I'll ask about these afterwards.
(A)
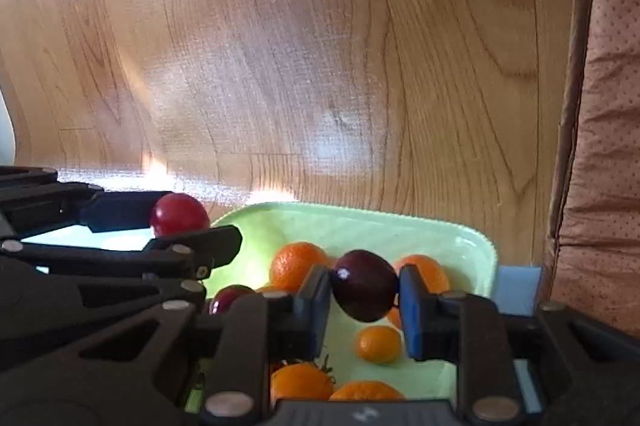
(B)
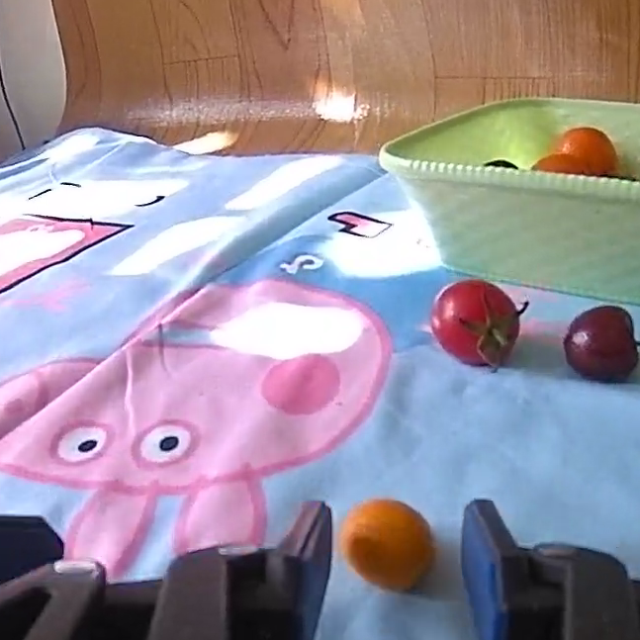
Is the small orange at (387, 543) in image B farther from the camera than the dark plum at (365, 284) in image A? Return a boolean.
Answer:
true
